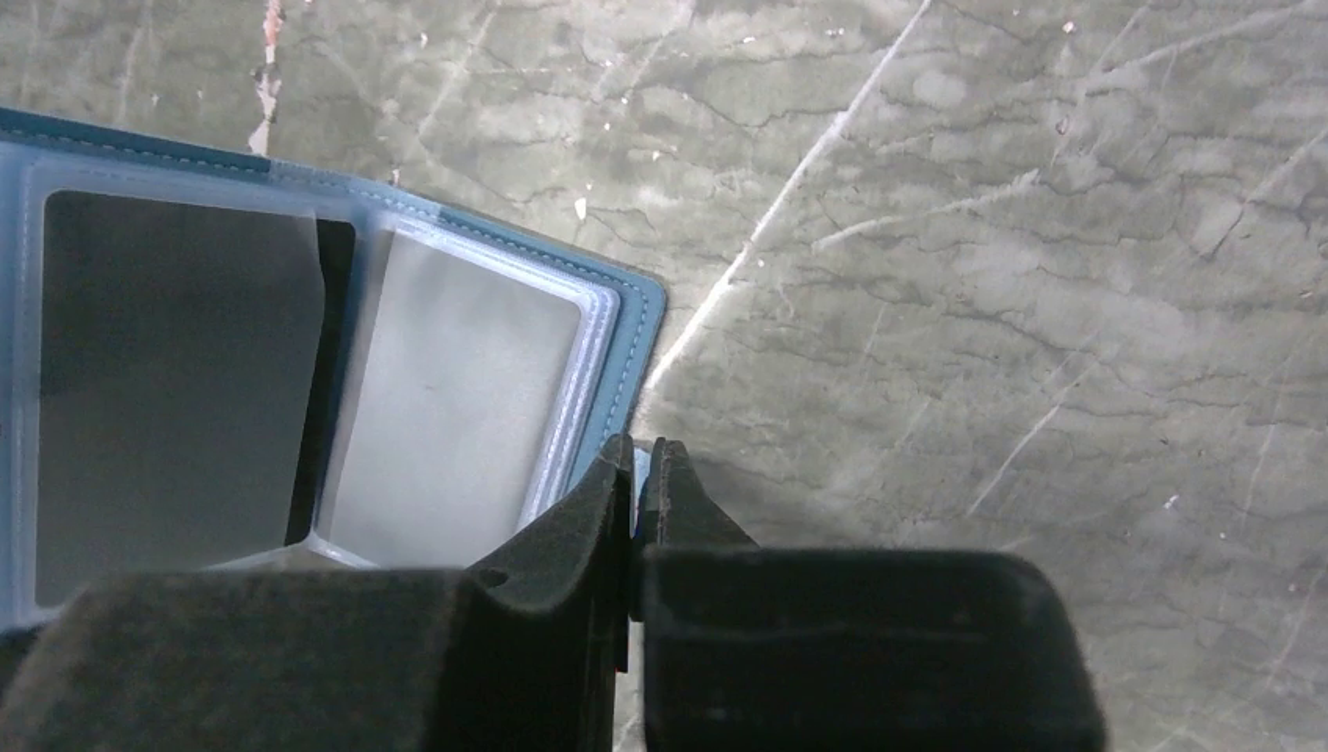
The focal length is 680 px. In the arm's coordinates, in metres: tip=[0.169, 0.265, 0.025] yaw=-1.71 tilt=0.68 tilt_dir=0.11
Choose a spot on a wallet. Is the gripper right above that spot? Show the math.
Wallet: pixel (324, 368)
Going straight down, the gripper lands at: (667, 434)
Gap right in the picture ≈ -0.085 m
Gap up in the picture ≈ 0.015 m
Picture right, in the arm's axes = (cos(yaw), sin(yaw)) = (cos(-1.71), sin(-1.71)) = (-0.139, -0.990)
Picture up, in the arm's axes = (-sin(yaw), cos(yaw)) = (0.990, -0.139)
Move = gap right × picture right + gap up × picture up = -0.085 × (-0.139, -0.990) + 0.015 × (0.990, -0.139) = (0.027, 0.082) m
Goal = tip + move = (0.169, 0.265) + (0.027, 0.082) = (0.196, 0.347) m
Distance to move = √(0.027² + 0.082²) = 0.086 m
Lined up (within 0.02 m)? 0.086 ≥ 0.02, so no
